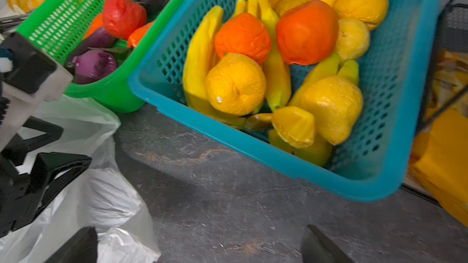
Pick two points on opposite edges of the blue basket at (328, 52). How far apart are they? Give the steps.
Real span: about 26.1 cm
Endpoints: (170, 20), (426, 72)
Apparent span = sqrt((426 - 170)^2 + (72 - 20)^2) = 261 px
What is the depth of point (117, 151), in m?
0.343
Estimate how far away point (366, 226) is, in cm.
24.2
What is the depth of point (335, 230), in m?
0.245
